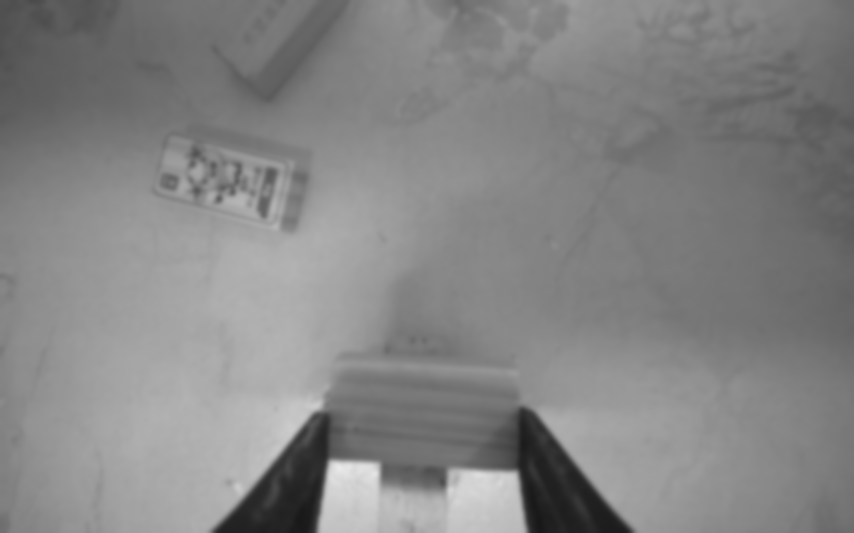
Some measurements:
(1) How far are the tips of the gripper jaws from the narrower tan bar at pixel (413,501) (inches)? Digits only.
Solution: 1.3
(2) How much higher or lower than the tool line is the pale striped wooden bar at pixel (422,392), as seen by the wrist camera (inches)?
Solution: up: 0.4
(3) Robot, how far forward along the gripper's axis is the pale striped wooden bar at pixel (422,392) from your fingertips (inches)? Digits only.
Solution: 0.2
